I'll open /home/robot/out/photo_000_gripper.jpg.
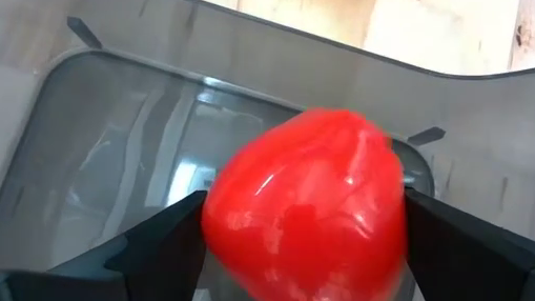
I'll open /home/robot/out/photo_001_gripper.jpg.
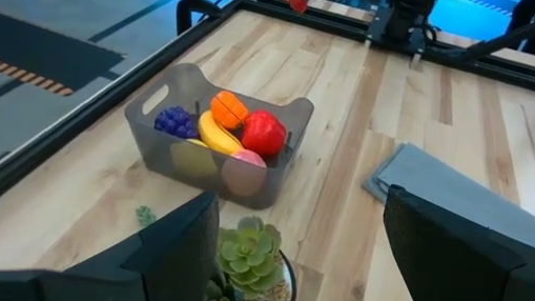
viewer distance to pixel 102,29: 248.3 cm
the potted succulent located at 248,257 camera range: 27.6 cm
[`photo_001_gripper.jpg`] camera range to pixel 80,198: 38.8 cm
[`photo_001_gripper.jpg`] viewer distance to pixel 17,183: 39.2 cm
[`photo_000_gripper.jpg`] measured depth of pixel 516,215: 15.2 cm
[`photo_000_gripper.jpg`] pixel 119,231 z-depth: 13.8 cm
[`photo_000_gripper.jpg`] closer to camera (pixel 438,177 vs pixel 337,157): pixel 337,157
